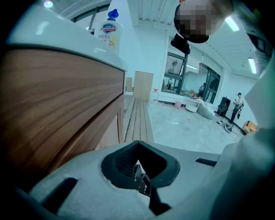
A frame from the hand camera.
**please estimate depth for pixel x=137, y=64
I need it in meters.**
1.889 meters

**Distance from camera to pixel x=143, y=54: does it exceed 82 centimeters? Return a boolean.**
true

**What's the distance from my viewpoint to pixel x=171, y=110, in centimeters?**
186.6 centimeters

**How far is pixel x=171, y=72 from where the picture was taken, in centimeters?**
213.5 centimeters

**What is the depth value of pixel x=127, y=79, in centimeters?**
206.7 centimeters

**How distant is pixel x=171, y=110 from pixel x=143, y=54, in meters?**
2.000 meters

